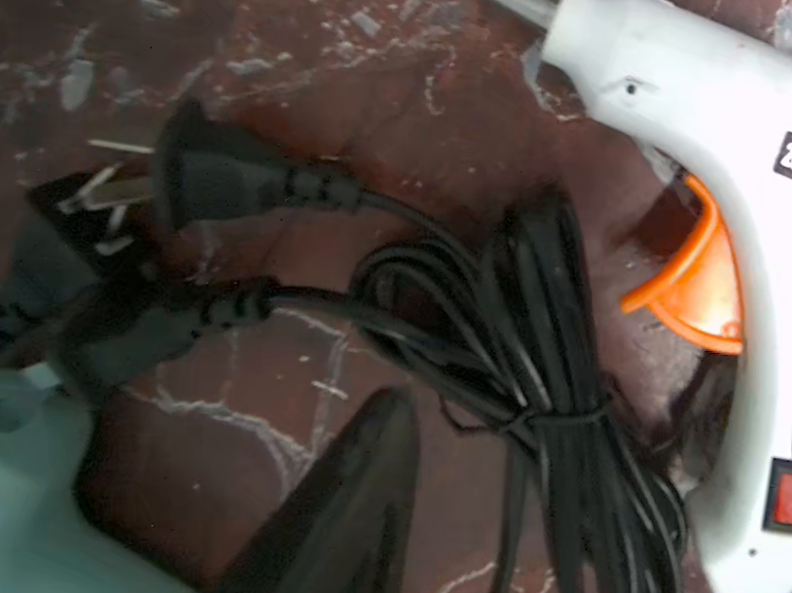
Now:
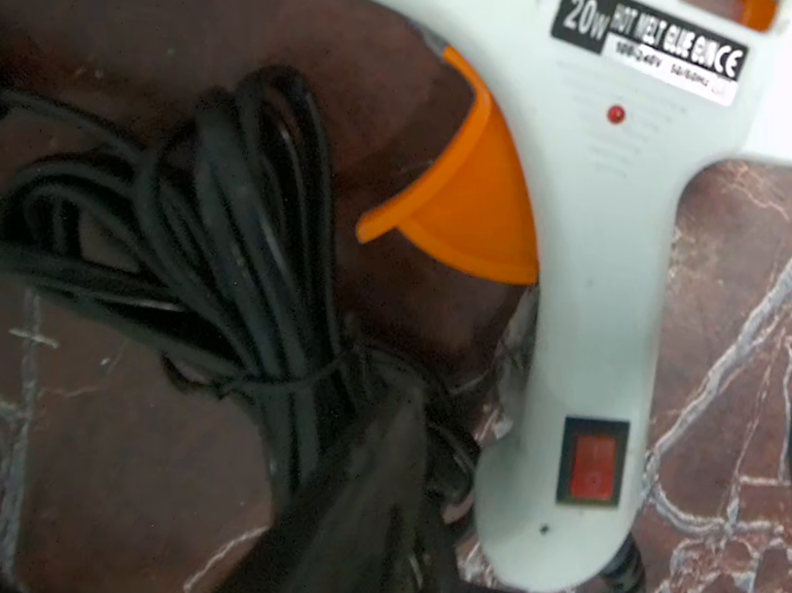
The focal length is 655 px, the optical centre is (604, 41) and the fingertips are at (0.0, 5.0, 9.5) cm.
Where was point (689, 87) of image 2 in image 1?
out of view
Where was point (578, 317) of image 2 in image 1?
[780, 379]
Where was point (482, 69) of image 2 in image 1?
[719, 192]
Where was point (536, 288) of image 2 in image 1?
[739, 358]
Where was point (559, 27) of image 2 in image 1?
[779, 165]
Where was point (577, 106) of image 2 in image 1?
[788, 221]
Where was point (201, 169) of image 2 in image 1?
[523, 255]
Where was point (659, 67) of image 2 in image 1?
out of view
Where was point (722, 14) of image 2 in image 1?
out of view
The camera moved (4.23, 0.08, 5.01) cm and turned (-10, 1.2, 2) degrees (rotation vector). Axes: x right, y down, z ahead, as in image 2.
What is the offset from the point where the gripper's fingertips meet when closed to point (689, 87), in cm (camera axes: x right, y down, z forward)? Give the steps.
Same point in image 1: out of view, so can't triangulate
Depth by eye ~ 9.8 cm
Right of the camera = (x - centre x) * depth / focal length = (689 - 604) * 9.8 / 655 = 1.3 cm
Down from the camera = (y - centre y) * depth / focal length = (87 - 41) * 9.8 / 655 = 0.7 cm
Offset = (right, down, depth) - fingertips = (1.3, 0.7, 9.8) - (0.0, 5.0, 9.5) = (1.3, -4.3, 0.3) cm
Between the fingers? no
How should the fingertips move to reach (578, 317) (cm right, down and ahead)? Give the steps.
Same point in image 1: (780, 379)
Lens distortion: small
Without the rotation = (780, 379) rotated by (10, -1.2, -2) degrees = (763, 238)
Disparity in x = 763 - 578 = 185 px
Pixels from centre = 763 - 604 = 159 px
Depth = (focal length * move right - pixels from centre * move ahead) / disparity = (655 * 4.23 - 159 * 5.01) / 185 = (2770.65 - 796.59) / 185 = 1974.06 / 185 = 10.7 cm
Right of the camera ~ -0.4 cm
Down from the camera ~ 4.2 cm
Offset = (right, down, depth) - fingertips = (-0.4, 4.2, 10.7) - (0.0, 5.0, 9.5) = (-0.4, -0.8, 1.2) cm
Between the fingers? maybe
